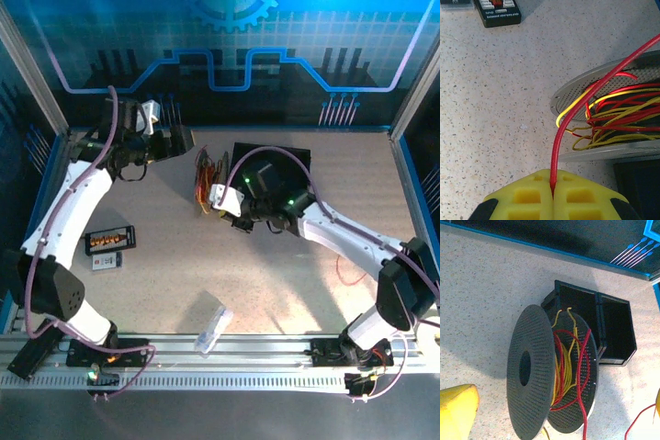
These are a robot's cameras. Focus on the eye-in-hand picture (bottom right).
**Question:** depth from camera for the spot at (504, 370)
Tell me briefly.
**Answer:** Roughly 36.5 cm from the viewpoint.

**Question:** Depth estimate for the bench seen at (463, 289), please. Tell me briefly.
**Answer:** Close to 37.3 cm.

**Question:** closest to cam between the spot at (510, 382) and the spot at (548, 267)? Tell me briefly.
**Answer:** That would be the spot at (510, 382).

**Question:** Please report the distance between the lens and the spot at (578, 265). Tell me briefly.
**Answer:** Somewhere near 54.8 cm.

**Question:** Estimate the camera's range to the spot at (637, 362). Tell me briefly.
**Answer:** The depth is 55.6 cm.

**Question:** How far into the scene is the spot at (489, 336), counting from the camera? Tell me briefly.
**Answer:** I'd say 37.0 cm.

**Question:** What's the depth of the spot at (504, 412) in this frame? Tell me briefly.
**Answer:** 34.5 cm from the camera.

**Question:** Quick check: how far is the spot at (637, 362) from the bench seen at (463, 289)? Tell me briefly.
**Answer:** It's about 52.9 cm.

